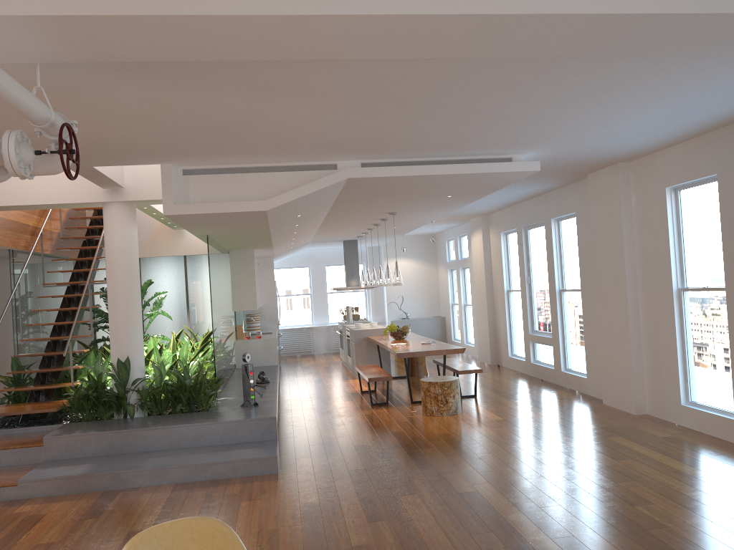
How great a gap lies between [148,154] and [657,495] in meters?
4.52

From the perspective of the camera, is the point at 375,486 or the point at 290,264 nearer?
the point at 375,486

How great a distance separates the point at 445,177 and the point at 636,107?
74.9 inches

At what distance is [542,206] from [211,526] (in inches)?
304

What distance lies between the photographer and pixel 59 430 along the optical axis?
6029 mm

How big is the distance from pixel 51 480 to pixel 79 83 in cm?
342

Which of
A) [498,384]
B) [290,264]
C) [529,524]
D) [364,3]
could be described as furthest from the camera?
[290,264]

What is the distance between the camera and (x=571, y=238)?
28.0ft

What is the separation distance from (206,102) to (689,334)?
495 cm

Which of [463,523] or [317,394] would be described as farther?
[317,394]

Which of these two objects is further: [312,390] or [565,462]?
[312,390]

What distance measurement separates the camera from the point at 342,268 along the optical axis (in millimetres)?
15760

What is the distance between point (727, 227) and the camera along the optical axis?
5.41 m

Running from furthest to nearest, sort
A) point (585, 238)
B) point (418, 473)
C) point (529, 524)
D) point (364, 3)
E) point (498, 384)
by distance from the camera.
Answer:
point (498, 384) → point (585, 238) → point (418, 473) → point (529, 524) → point (364, 3)

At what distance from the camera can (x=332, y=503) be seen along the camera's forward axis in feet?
15.1

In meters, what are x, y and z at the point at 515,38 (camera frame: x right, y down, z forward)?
(0.67, -1.07, 2.88)

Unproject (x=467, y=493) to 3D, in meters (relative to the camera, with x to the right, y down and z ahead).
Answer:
(0.73, 1.59, 4.61)

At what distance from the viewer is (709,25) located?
2.87 m

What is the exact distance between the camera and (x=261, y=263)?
42.0ft

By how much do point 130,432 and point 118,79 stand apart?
3.63 metres

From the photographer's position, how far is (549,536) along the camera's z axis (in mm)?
3760

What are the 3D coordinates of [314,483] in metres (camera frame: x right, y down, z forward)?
(-0.42, 1.67, 5.08)

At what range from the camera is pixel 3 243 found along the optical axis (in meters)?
7.30
